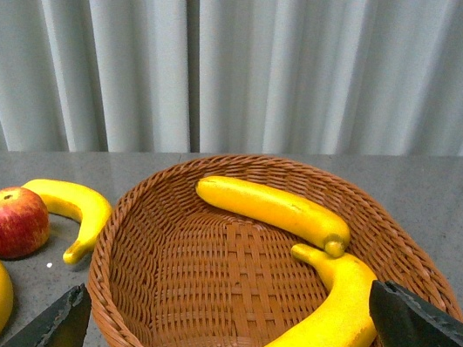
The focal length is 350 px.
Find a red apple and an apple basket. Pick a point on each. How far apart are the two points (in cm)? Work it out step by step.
Red apple: at (13, 218), depth ≈ 34.7 cm
Apple basket: at (195, 283), depth ≈ 32.1 cm
Difference across the image ≈ 19.2 cm
Depth difference = 34.7 - 32.1 = 2.6 cm
Total distance = sqrt(difference across the image^2 + depth difference^2) = sqrt(19.2^2 + 2.6^2) = 19.4 cm
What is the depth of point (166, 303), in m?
0.299
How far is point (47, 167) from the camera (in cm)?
59.1
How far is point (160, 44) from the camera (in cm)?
56.1
